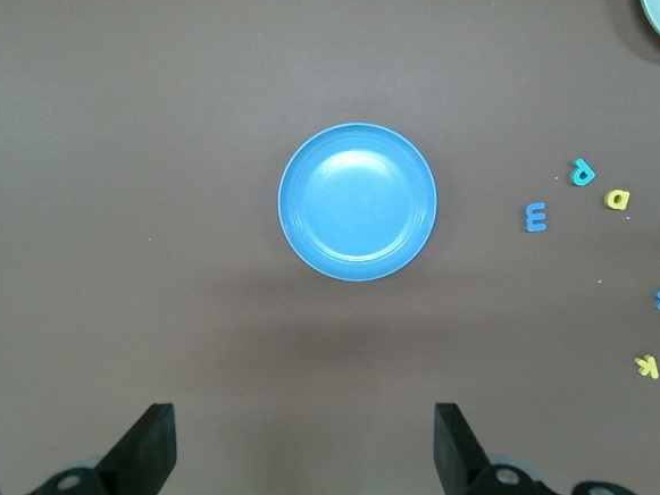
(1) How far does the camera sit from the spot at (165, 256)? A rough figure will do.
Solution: Approximately 24 in.
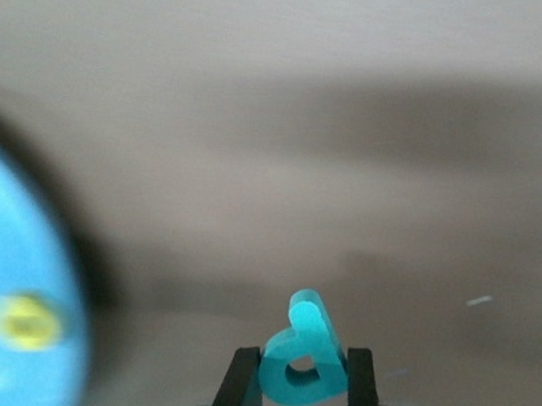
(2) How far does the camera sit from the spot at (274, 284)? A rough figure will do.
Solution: Approximately 9 in.
